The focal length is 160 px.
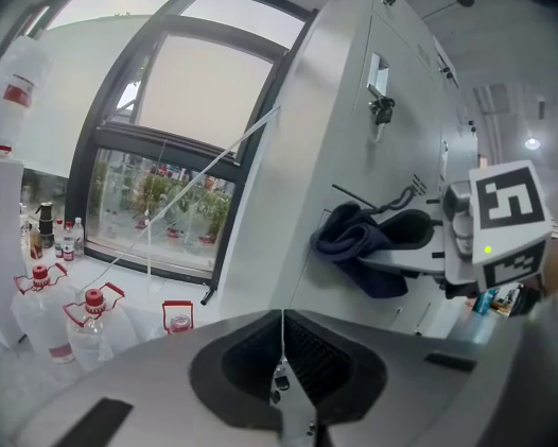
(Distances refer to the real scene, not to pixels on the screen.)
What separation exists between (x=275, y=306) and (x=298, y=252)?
0.076 metres

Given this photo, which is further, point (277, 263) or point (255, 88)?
point (255, 88)

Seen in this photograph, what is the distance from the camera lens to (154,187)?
2.417 ft

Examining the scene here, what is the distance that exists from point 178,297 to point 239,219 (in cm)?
48.9

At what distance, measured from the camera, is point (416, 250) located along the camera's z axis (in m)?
0.131

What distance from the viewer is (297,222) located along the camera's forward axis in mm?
176

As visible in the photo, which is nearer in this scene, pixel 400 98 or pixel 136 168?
pixel 400 98

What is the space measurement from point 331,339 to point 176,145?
921 millimetres

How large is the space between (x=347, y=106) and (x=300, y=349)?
255 mm

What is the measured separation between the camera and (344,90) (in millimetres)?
166

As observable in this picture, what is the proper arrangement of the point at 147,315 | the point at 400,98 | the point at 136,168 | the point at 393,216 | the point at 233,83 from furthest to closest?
the point at 233,83, the point at 136,168, the point at 147,315, the point at 400,98, the point at 393,216

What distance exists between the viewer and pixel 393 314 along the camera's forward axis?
0.306 metres

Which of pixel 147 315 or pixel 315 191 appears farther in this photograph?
pixel 147 315

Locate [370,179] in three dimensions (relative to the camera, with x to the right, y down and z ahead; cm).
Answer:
(12.8, -6.2, 20.2)

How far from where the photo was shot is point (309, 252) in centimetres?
18.7

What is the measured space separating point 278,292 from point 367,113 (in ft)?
0.884

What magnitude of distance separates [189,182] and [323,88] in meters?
0.790

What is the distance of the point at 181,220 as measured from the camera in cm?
81.7

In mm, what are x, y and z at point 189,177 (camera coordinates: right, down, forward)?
(-476, -245, 773)

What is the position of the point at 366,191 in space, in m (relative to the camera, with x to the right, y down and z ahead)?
(0.120, -0.044, 0.202)

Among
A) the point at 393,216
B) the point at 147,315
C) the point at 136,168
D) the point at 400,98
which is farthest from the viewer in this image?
the point at 136,168

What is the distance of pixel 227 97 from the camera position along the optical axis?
0.782 meters

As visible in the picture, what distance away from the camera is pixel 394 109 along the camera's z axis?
0.200 m
